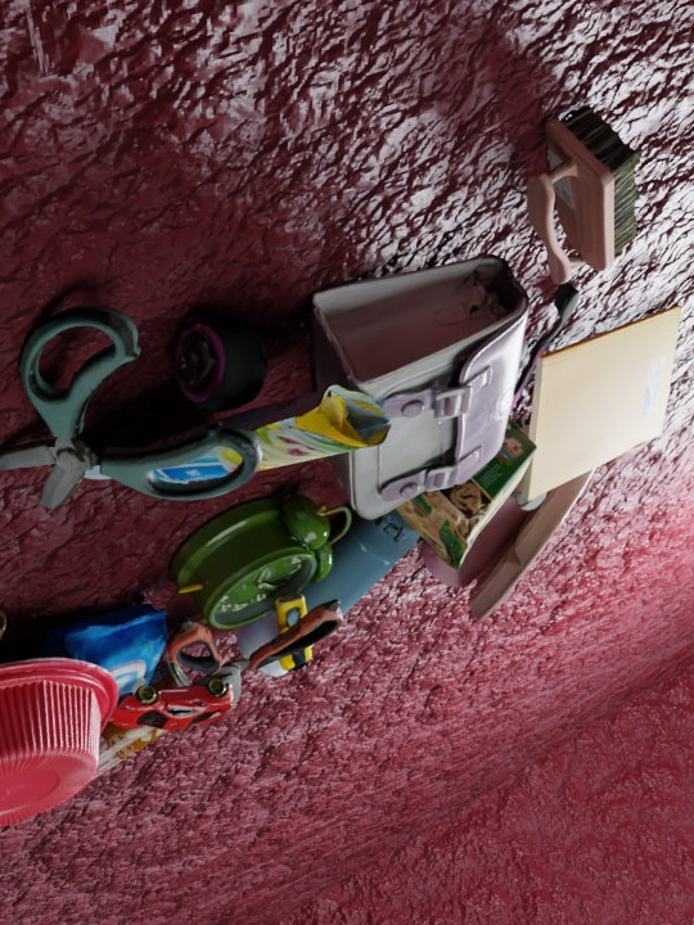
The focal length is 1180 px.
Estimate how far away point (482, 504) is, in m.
1.152
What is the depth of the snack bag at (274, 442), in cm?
76.2
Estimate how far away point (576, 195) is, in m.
0.791
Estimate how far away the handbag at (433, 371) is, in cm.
85.6
